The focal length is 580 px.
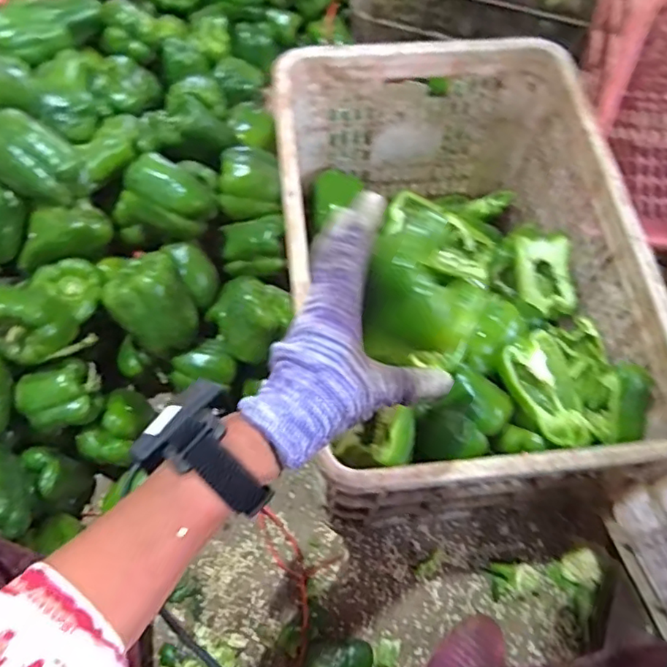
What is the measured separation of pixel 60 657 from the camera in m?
0.273

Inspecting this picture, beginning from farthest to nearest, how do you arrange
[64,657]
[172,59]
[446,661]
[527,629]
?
[172,59] → [527,629] → [446,661] → [64,657]

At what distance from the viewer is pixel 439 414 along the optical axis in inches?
21.68

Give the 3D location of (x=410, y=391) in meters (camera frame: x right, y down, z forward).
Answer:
(0.047, 0.036, 0.355)

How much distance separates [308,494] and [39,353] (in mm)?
363

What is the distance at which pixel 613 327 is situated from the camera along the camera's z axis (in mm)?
626

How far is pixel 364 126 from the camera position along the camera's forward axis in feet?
2.667

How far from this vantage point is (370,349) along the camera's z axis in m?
0.419

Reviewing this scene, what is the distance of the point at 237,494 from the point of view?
1.072 feet

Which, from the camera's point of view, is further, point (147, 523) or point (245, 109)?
point (245, 109)

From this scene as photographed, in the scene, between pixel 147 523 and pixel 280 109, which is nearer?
pixel 147 523

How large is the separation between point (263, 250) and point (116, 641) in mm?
559

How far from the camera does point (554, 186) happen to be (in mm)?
762

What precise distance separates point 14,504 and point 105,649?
348 millimetres

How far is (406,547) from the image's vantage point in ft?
2.385

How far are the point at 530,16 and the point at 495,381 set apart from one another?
74.4cm

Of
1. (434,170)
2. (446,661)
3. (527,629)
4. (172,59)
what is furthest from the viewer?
(172,59)

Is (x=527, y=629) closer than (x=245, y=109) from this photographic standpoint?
Yes

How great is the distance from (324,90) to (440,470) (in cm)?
50.7

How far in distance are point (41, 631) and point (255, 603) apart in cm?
46.6

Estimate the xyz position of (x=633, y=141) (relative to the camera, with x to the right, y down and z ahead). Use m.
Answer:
(0.473, -0.301, 0.910)

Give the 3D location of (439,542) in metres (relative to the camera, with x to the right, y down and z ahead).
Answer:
(0.136, 0.268, 0.730)

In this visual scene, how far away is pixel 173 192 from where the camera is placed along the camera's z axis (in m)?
0.717
